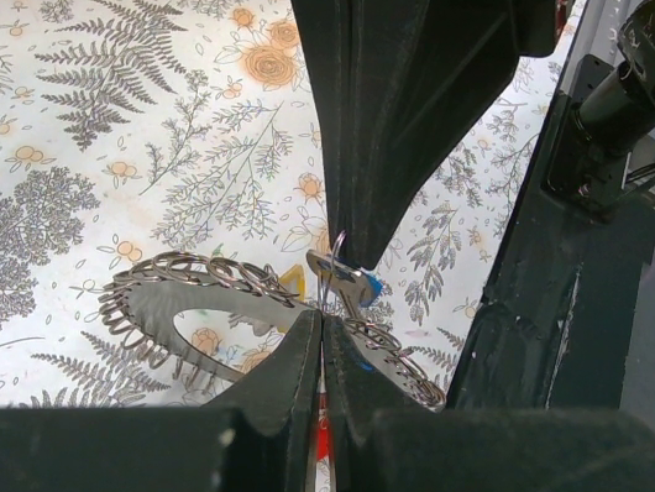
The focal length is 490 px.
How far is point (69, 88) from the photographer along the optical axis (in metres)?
0.351

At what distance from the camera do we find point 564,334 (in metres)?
0.363

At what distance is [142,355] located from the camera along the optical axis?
0.282m

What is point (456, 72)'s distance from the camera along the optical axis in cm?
13.3

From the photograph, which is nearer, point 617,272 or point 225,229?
point 225,229

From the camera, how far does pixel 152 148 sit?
1.133 feet

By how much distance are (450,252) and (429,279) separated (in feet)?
0.101

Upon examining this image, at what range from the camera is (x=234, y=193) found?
1.137 ft

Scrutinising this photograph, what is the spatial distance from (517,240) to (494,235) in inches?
0.79

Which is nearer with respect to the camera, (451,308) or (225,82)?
(451,308)

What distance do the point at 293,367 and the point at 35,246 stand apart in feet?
0.870

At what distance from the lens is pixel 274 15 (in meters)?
0.432

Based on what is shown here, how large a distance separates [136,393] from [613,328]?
352mm

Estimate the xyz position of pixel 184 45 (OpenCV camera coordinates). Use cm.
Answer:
(-11.5, -16.1, 39.3)

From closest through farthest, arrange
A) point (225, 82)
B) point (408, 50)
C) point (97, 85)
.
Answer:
point (408, 50), point (97, 85), point (225, 82)

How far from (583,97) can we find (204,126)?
1.184 ft

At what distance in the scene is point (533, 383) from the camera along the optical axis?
1.114ft

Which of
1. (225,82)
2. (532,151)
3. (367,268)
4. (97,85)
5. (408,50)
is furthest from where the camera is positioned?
(532,151)

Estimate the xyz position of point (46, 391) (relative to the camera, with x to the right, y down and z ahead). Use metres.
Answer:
(-0.156, 0.081, 0.264)

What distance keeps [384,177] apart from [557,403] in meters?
0.283

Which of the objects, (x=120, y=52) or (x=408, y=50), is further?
(x=120, y=52)

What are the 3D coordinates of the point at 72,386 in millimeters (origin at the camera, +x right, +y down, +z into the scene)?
(-144, 79, 268)

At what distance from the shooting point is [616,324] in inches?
14.94
